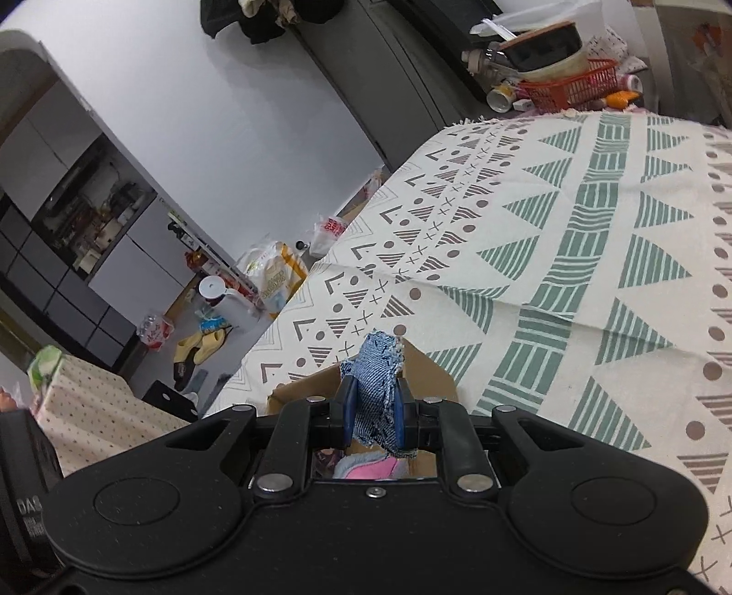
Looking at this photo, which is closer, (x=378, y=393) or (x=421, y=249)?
(x=378, y=393)

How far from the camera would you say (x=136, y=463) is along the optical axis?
2.03 inches

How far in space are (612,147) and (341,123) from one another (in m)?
1.405

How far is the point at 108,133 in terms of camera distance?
91.3 centimetres

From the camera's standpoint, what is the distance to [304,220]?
1506mm

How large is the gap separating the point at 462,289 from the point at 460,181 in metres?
0.224

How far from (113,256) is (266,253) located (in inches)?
61.00

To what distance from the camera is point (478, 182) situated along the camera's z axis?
478 mm

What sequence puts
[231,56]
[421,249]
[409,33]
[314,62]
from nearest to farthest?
1. [421,249]
2. [409,33]
3. [231,56]
4. [314,62]

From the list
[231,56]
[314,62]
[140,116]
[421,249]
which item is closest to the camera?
[421,249]

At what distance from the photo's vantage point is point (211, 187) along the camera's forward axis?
1.205 m

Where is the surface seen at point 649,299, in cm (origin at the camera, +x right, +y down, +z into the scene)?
(23.3, -0.2, 22.3)

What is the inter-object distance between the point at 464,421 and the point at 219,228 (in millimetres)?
1402

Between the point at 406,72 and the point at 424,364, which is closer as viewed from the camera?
the point at 424,364

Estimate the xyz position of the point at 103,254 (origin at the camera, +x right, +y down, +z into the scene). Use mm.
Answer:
(-1912, -331, 1818)

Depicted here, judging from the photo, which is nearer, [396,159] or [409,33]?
[409,33]

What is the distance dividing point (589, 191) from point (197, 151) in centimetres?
132.7

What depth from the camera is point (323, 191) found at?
5.019 feet

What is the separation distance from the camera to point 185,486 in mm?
49

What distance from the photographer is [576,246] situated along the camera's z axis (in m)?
0.313

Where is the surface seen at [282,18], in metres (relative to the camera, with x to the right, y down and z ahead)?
(-0.363, -1.098, 0.946)

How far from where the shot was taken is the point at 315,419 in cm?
9.2

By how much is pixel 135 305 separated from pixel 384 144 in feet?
6.650
